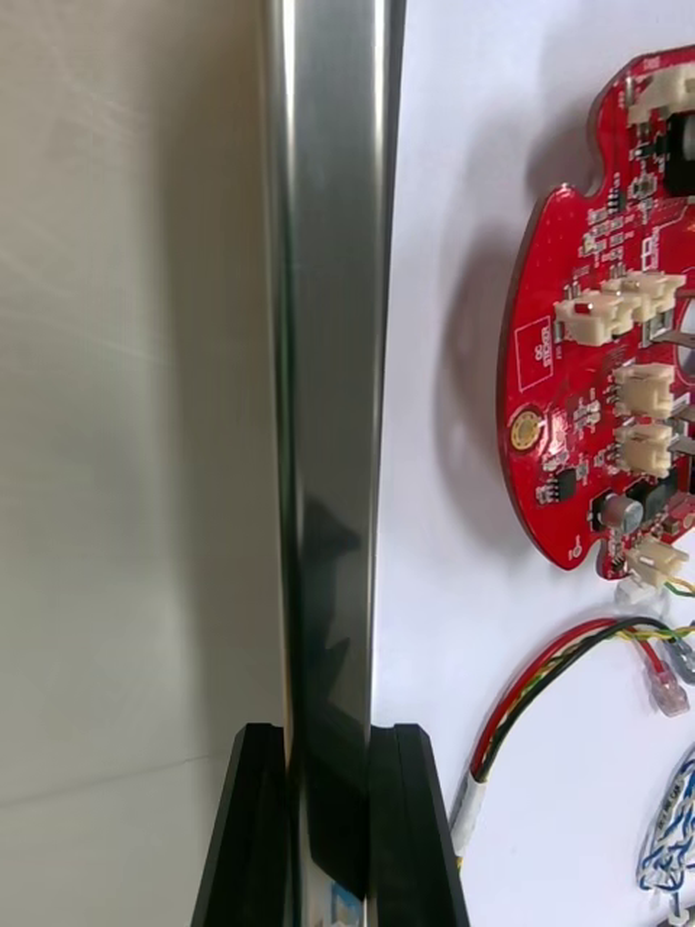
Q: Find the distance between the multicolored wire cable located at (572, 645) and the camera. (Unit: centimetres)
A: 17.1 cm.
